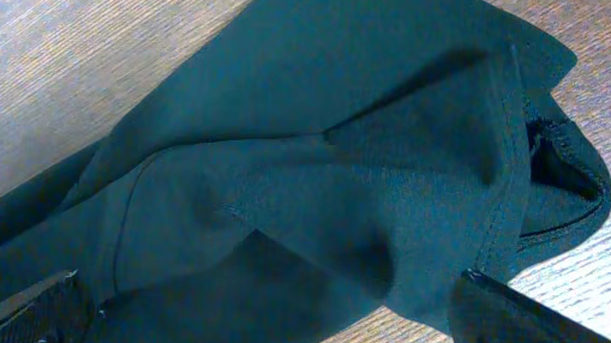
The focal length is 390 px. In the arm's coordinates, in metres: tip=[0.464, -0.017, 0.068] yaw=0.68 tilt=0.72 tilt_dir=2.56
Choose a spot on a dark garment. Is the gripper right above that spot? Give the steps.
Dark garment: pixel (352, 160)
Going straight down, the gripper lands at: (310, 274)
Offset right in the picture ≈ 0.019 m
Offset up in the picture ≈ 0.046 m
Picture right, in the arm's axes = (cos(yaw), sin(yaw)) = (cos(0.68), sin(0.68)) = (0.778, 0.629)
Picture up, in the arm's axes = (-sin(yaw), cos(yaw)) = (-0.629, 0.778)
Move = offset right * picture right + offset up * picture up = 0.019 * (0.778, 0.629) + 0.046 * (-0.629, 0.778) = (-0.014, 0.048) m
Goal = tip + move = (0.464, -0.017) + (-0.014, 0.048) = (0.450, 0.031) m
Distance to move = sqrt((-0.014)^2 + 0.048^2) = 0.050 m
Lined up (within 0.02 m)? 0.050 >= 0.02, so no
